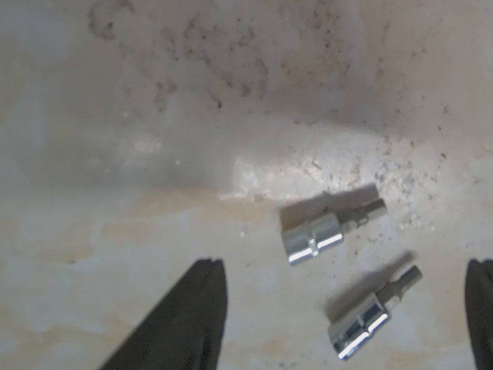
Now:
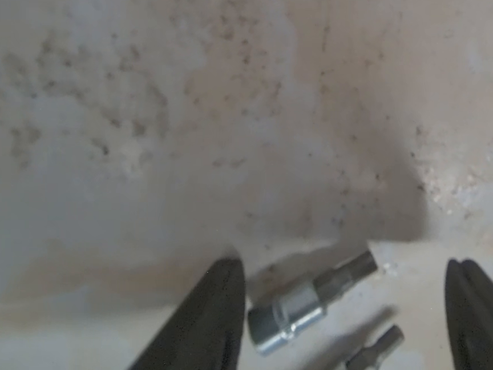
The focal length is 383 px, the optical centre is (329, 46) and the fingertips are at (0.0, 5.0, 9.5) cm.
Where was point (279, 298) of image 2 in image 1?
[310, 222]
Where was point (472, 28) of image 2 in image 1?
[491, 34]
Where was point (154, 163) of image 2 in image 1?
[252, 117]
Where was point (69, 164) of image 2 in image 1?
[193, 112]
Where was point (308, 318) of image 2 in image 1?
[331, 241]
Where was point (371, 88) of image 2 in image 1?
[413, 74]
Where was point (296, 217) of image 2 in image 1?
[349, 169]
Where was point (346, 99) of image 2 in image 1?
[395, 80]
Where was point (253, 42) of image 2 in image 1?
[334, 32]
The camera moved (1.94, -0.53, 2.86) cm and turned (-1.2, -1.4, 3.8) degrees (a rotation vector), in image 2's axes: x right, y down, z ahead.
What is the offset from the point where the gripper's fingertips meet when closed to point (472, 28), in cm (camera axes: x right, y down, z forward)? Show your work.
Match in image 1: (491, 34)
Lens distortion: small
With the camera's turn undone = (491, 34) rotated by (1.2, 1.4, -3.8) degrees = (501, 15)
Disparity in x = 501 - 472 = 29 px
Pixels from centre = 501 - 329 = 172 px
Depth = (focal length * move right - pixels from centre * move ahead) / disparity = (383 * 1.94 - 172 * 2.86) / 29 = (743.02 - 491.92) / 29 = 251.1 / 29 = 8.7 cm
Right of the camera = (x - centre x) * depth / focal length = (472 - 329) * 8.7 / 383 = 3.2 cm
Down from the camera = (y - centre y) * depth / focal length = (28 - 46) * 8.7 / 383 = -0.4 cm
Offset = (right, down, depth) - fingertips = (3.2, -0.4, 8.7) - (0.0, 5.0, 9.5) = (3.2, -5.4, -0.8) cm
If I closed now, would that point be between the fingertips? no
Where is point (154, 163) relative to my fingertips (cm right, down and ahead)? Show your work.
Match in image 1: (252, 117)
Lens distortion: small
With the camera's turn undone = (252, 117) rotated by (1.2, 1.4, -3.8) degrees = (267, 113)
Disparity in x = 267 - 154 = 113 px
Pixels from centre = 267 - 329 = -62 px
Depth = (focal length * move right - pixels from centre * move ahead) / disparity = (383 * 1.94 - (-62) * 2.86) / 113 = (743.02 - (-177.32)) / 113 = 920.34 / 113 = 8.1 cm
Right of the camera: about -3.7 cm
Down from the camera: about 2.3 cm
Offset = (right, down, depth) - fingertips = (-3.7, 2.3, 8.1) - (0.0, 5.0, 9.5) = (-3.7, -2.7, -1.4) cm
If I closed now, would that point be between the fingertips? no
